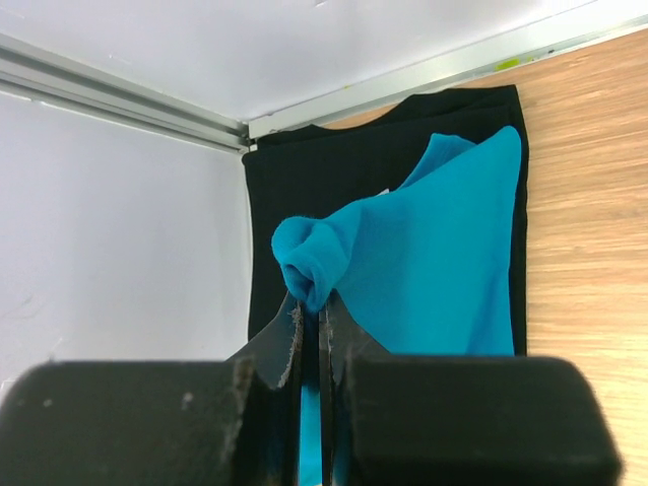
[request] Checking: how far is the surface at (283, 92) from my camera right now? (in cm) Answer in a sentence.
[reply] Measured from the camera, the surface at (283, 92) is 41.3 centimetres away.
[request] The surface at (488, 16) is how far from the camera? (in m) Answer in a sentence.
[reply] In this image, the depth of the surface at (488, 16) is roughly 0.300 metres.
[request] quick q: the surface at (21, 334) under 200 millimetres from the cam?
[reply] nope
